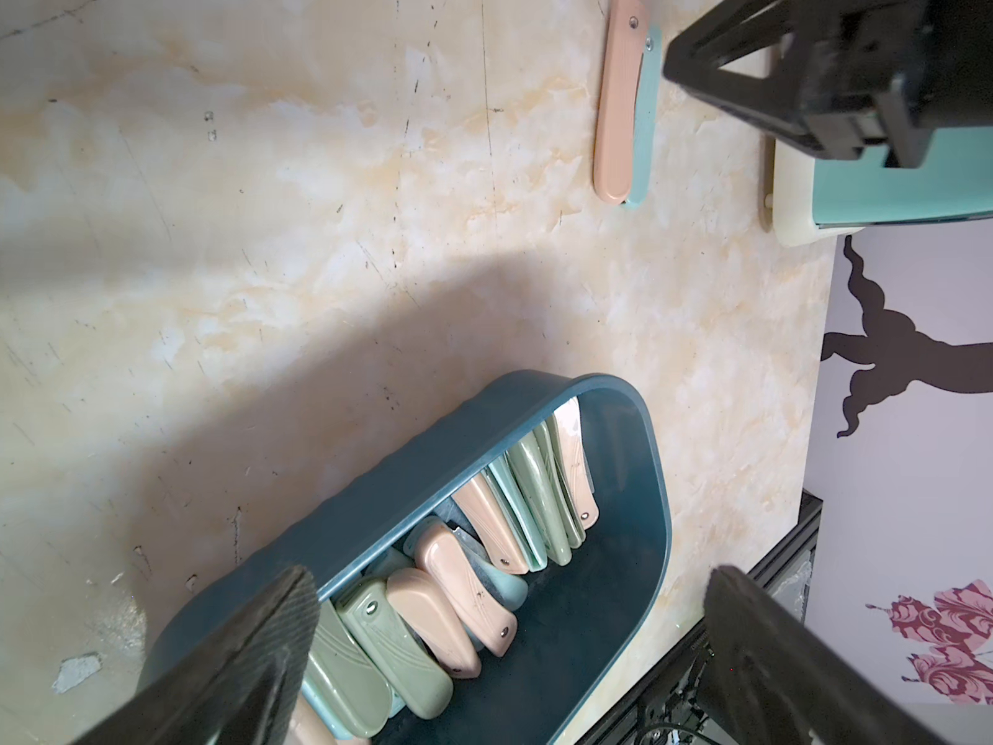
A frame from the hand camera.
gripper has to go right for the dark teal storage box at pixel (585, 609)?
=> Yes.
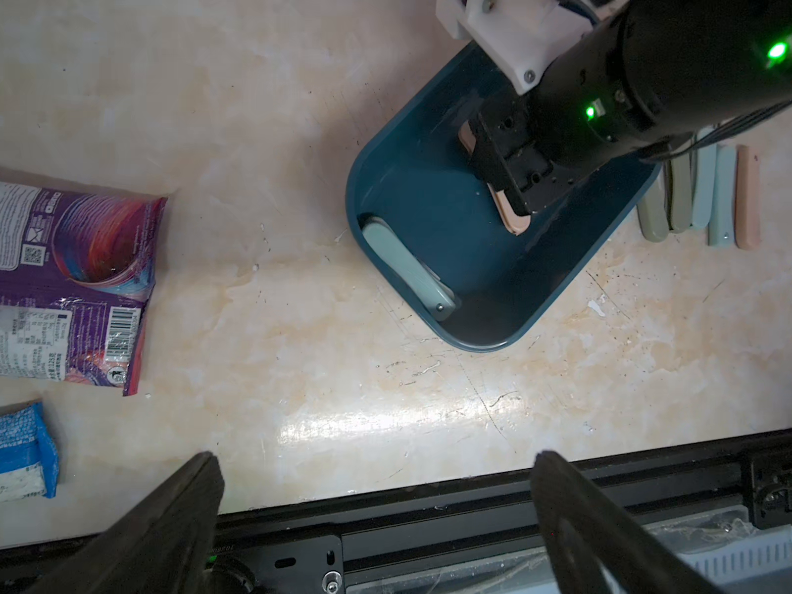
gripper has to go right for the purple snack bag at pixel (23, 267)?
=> No.
